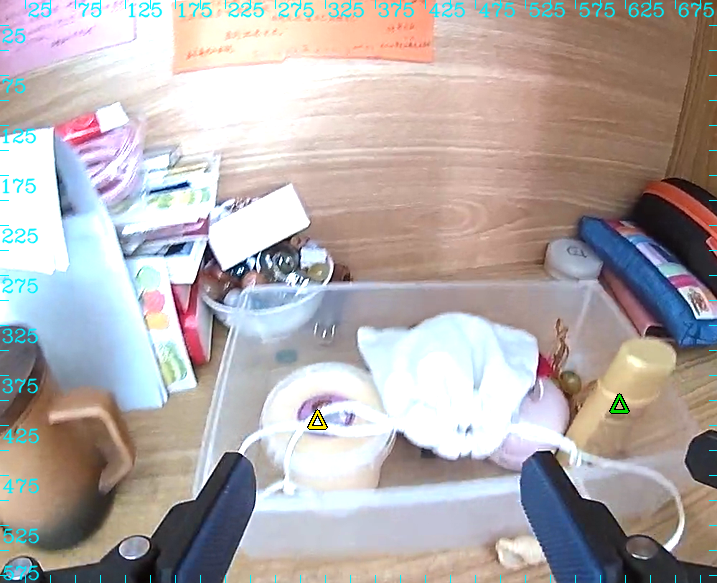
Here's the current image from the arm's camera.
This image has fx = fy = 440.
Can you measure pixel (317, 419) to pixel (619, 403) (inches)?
6.2 in
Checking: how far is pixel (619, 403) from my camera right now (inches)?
7.7 in
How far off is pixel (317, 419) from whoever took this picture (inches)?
8.3 in
